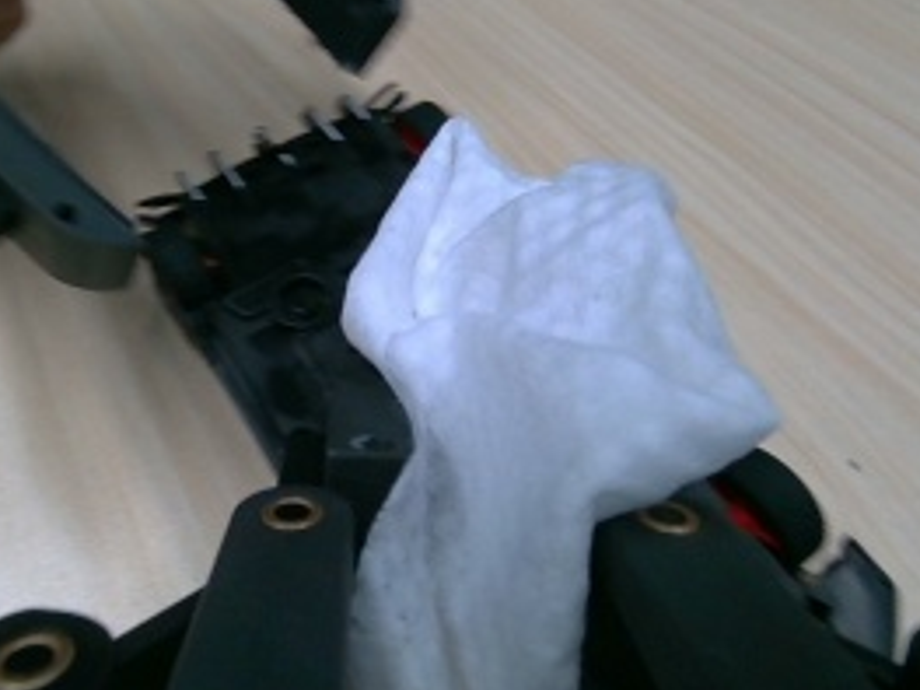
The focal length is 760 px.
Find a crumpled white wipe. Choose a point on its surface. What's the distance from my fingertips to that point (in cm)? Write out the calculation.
Where the fingertips would meet: pixel (418, 394), depth ~ 11.2 cm
Crumpled white wipe: pixel (526, 373), depth ~ 7.7 cm
Ahead = object depth - fingertip depth = 7.7 - 11.2 = -3.5 cm
Right of the fingertips ~ 0.8 cm
Down from the fingertips ~ -0.5 cm
Straight-line distance = sqrt(ahead**2 + right**2 + down**2) = sqrt((-3.5)**2 + 0.8**2 + (-0.5)**2) = 3.6 cm
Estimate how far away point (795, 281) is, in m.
0.18
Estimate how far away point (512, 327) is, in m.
0.08
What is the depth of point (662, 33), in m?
0.25
